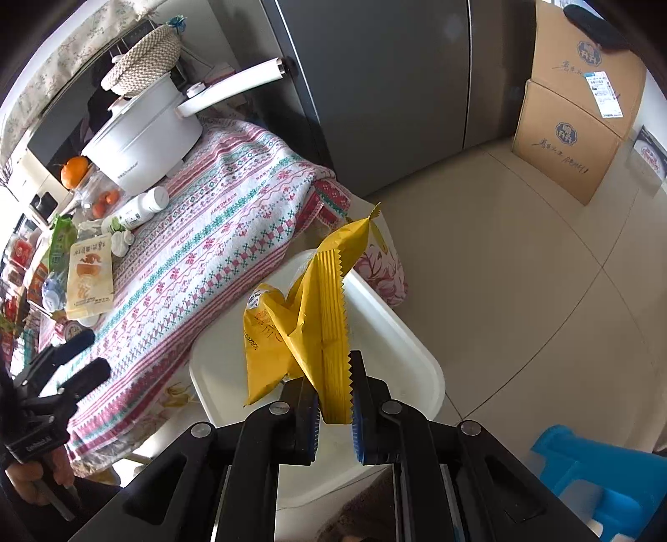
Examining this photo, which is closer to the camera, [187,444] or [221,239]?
[187,444]

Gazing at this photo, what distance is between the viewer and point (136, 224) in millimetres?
322

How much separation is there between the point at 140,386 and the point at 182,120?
1.452 ft

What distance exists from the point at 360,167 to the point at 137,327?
49.9 centimetres

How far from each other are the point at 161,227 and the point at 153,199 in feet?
0.152

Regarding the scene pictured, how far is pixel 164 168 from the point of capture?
13.92 inches

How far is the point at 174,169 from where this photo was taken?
14.79 inches

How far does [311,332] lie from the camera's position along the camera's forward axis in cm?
10.0

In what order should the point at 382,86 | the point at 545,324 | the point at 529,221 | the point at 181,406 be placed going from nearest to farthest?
the point at 181,406, the point at 382,86, the point at 545,324, the point at 529,221

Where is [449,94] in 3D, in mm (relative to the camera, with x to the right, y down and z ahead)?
(263, -458, 417)

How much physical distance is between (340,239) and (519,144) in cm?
88.1

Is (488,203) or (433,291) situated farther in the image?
(488,203)

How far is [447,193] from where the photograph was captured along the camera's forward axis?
0.598 meters

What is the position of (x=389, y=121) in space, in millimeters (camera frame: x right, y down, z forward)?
(111, -350, 429)

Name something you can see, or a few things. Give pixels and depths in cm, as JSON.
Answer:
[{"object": "yellow wrapper", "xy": [317, 317], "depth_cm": 10.5}]

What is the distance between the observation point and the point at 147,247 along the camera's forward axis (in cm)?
30.4

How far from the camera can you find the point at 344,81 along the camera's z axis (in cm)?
32.2

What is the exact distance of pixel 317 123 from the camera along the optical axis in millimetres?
382
